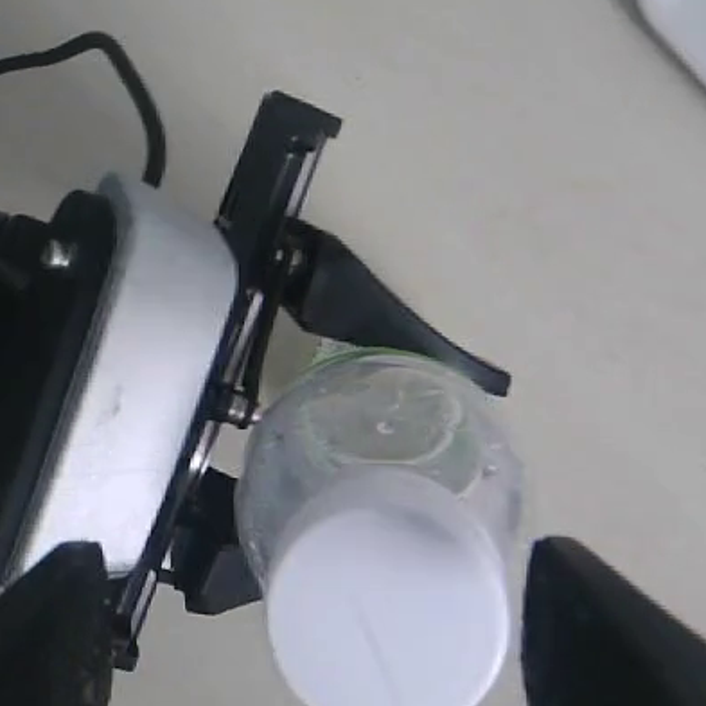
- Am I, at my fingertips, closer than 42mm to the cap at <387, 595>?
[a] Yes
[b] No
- [a]
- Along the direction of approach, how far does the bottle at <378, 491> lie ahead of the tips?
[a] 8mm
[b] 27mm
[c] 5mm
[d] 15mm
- [b]
